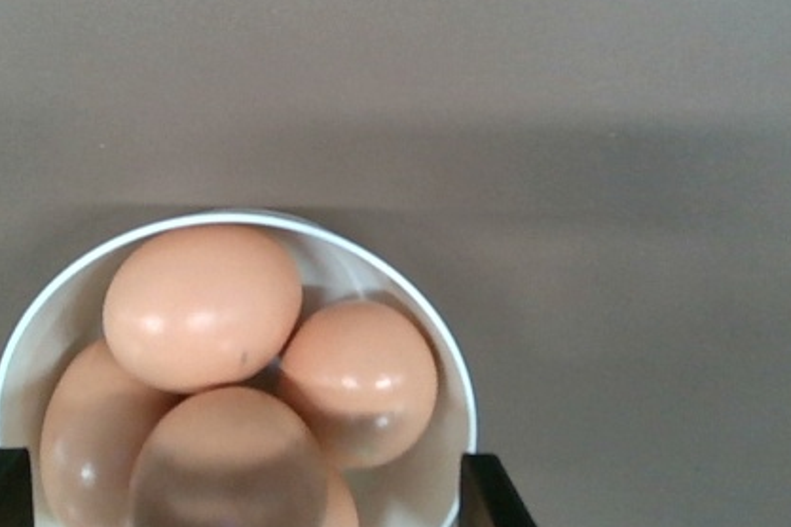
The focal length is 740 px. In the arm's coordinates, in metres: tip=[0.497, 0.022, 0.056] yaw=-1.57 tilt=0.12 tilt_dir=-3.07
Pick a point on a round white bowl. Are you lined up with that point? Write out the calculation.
Round white bowl: at (403, 497)
Going straight down, the gripper lands at: (252, 469)
Offset right in the image ≈ 0.039 m
Offset up in the image ≈ -0.030 m
Image right, in the arm's axes = (cos(yaw), sin(yaw)) = (cos(-1.57), sin(-1.57)) = (0.001, -1.000)
Image up, in the arm's axes = (-sin(yaw), cos(yaw)) = (1.000, 0.001)
Move = offset right * image right + offset up * image up = 0.039 * (0.001, -1.000) + (-0.030) * (1.000, 0.001) = (-0.030, -0.039) m
New position = tip + move = (0.497, 0.022) + (-0.030, -0.039) = (0.467, -0.017) m
Length of the move = sqrt((-0.030)^2 + (-0.039)^2) = 0.049 m
Lined up (within 0.02 m)? 0.049 >= 0.02, so no
